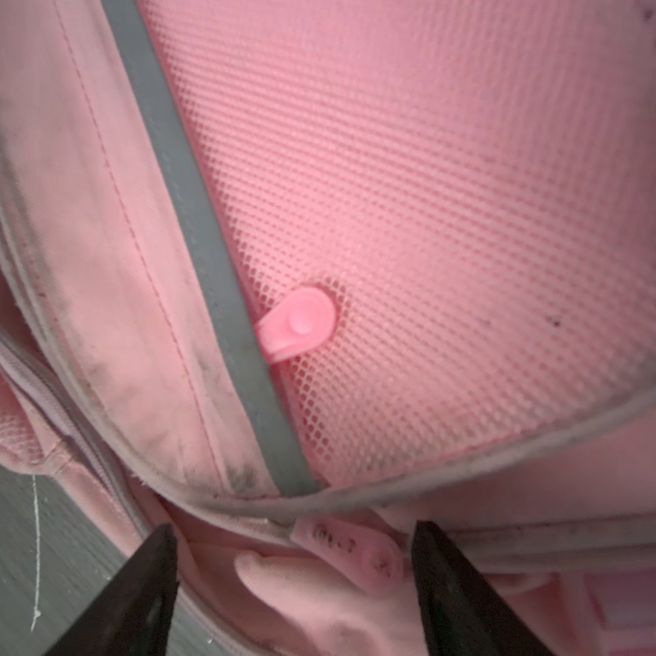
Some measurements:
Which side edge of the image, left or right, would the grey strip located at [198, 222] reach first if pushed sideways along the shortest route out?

left

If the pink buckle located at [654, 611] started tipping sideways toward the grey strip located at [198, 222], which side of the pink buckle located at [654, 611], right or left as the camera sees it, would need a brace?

left

